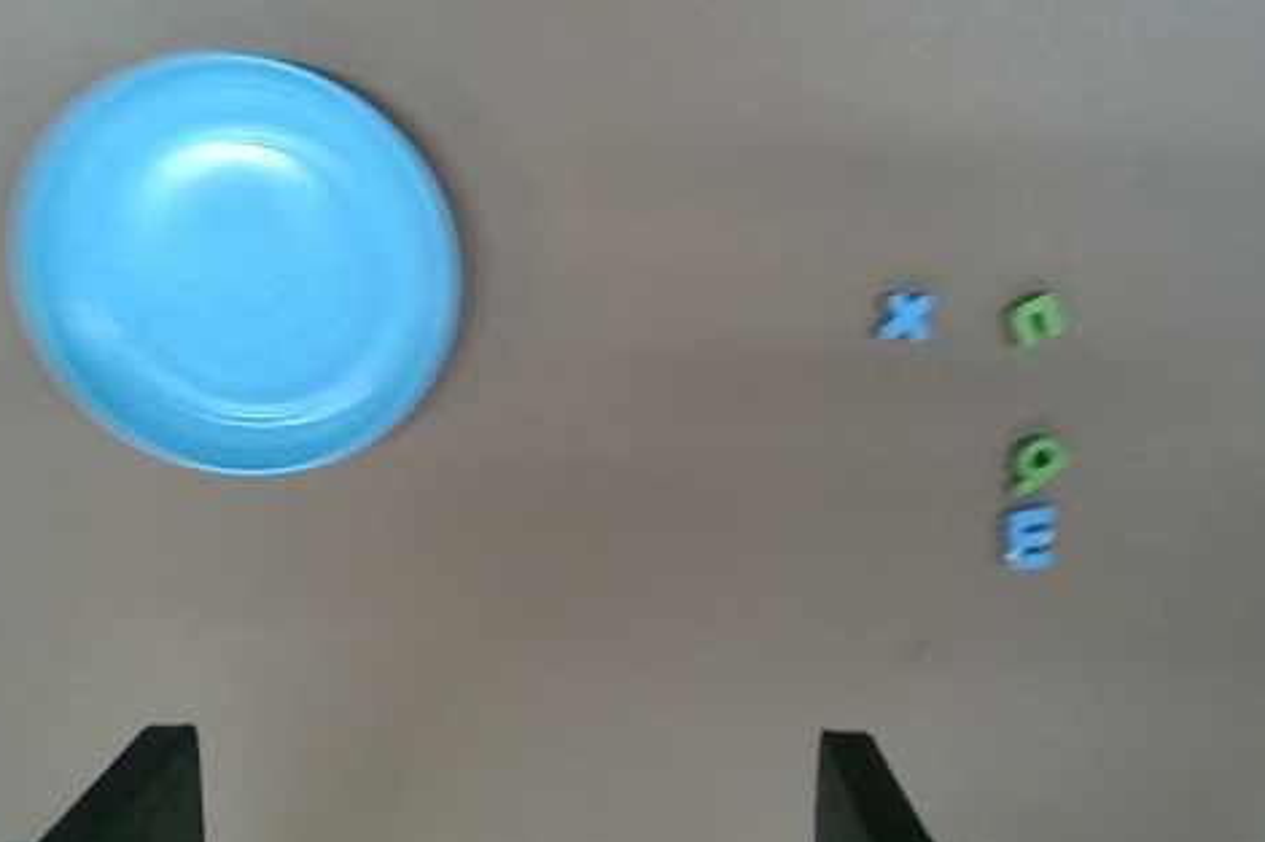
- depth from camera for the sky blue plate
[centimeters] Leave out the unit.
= 50.0
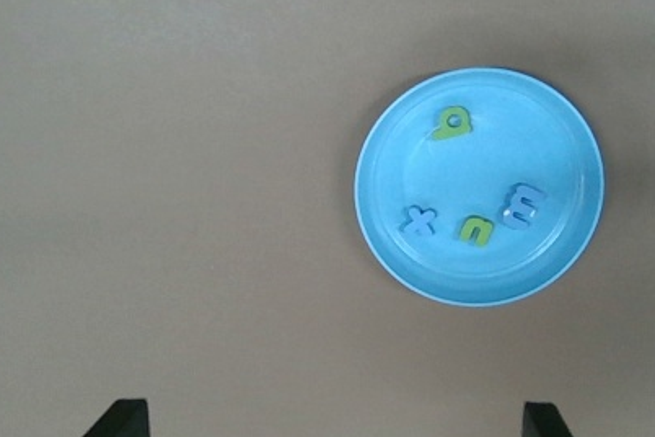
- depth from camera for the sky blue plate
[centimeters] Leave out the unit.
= 52.9
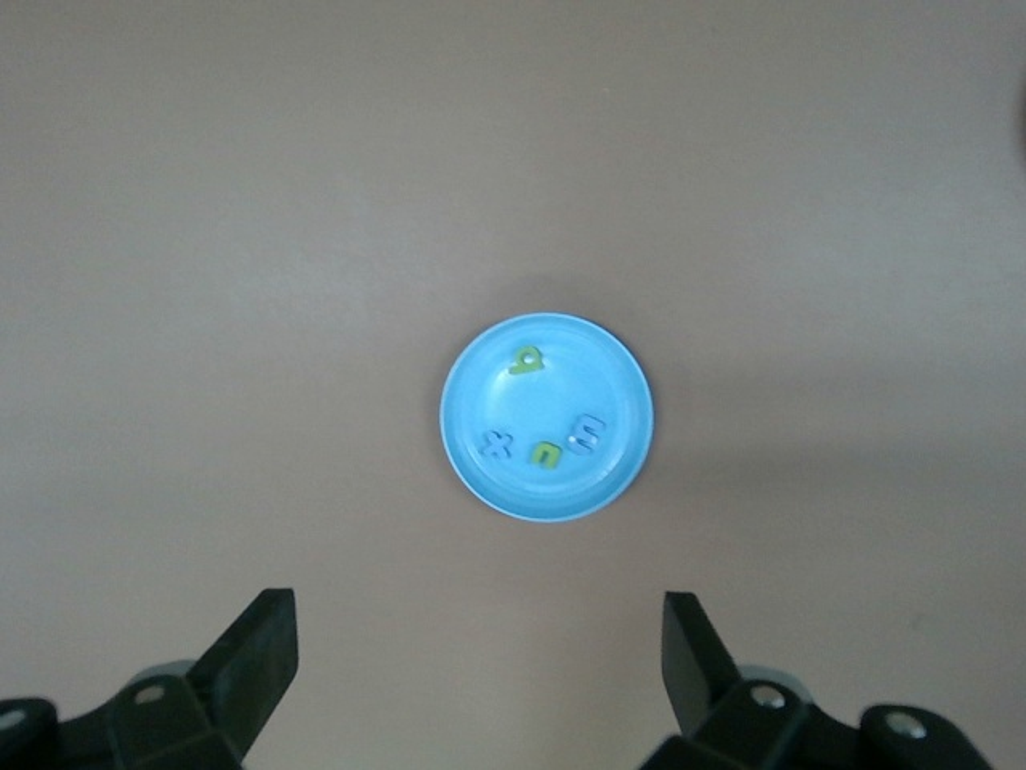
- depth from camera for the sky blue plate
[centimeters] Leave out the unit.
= 60.5
